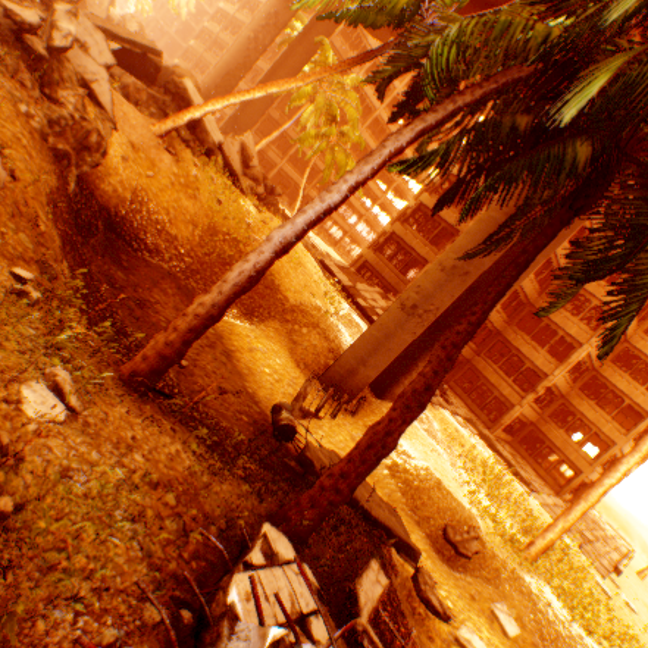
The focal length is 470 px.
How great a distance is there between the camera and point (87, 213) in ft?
38.8

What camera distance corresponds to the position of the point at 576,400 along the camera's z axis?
34327mm

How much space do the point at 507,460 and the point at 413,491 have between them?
1365 cm

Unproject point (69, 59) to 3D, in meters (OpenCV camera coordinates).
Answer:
(-6.81, -7.10, 12.89)

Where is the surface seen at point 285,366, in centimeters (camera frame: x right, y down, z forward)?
(-137, 157, 1719)

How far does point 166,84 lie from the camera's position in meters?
18.5

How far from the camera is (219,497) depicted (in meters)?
5.73

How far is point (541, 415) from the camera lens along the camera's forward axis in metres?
35.4

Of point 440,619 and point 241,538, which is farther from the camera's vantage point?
point 440,619

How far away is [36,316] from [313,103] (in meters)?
33.4

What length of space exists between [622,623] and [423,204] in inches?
1091

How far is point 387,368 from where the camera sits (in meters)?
20.3

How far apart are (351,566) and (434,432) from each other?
14303 mm

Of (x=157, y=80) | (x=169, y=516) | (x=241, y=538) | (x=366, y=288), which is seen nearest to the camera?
(x=169, y=516)

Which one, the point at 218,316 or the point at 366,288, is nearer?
the point at 218,316

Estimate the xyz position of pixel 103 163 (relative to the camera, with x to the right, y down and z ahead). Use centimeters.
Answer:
(-604, -439, 1313)

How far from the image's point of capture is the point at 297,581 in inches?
203

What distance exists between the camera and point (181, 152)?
1754 centimetres

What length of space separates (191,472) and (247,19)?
63121 millimetres

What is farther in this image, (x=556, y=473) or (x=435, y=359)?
(x=556, y=473)

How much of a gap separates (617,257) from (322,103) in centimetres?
3059

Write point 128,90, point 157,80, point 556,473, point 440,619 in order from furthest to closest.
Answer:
point 556,473
point 157,80
point 128,90
point 440,619

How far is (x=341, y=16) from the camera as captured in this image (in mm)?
12013
